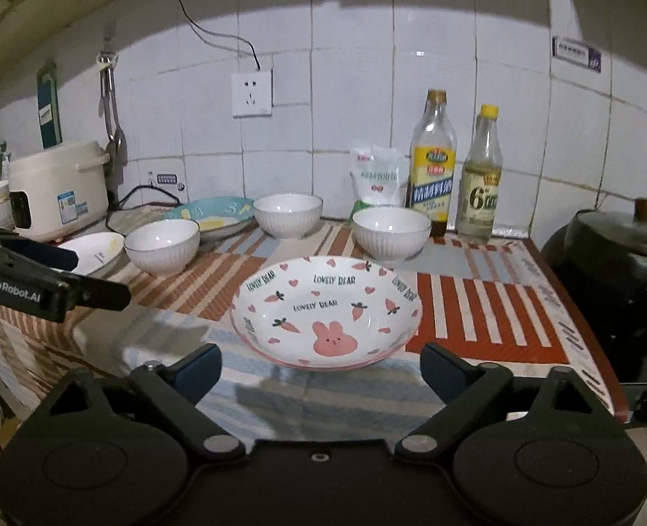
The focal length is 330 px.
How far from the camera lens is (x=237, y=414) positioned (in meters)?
0.281

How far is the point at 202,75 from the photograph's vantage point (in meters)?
0.594

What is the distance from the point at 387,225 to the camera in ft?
1.733

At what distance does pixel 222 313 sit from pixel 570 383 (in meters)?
0.362

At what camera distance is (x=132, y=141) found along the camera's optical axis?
697 mm

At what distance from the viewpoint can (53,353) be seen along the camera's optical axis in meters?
0.367

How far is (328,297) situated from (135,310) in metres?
0.250

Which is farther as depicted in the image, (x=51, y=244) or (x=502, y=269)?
(x=51, y=244)

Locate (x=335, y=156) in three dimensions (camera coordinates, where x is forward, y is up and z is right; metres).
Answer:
(0.622, 0.205, 0.023)

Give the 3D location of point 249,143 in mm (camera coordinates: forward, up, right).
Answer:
(647, 245, -150)

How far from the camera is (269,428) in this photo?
266 mm

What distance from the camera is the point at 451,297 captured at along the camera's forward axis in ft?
1.343

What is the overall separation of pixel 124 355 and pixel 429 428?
35.5cm

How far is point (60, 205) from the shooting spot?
0.552 m

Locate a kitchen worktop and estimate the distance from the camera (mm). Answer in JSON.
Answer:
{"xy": [481, 319], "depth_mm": 365}

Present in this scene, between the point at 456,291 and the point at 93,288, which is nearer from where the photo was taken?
the point at 93,288

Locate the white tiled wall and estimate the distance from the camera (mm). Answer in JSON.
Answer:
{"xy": [350, 94], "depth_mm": 560}

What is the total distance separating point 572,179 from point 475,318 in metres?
0.420
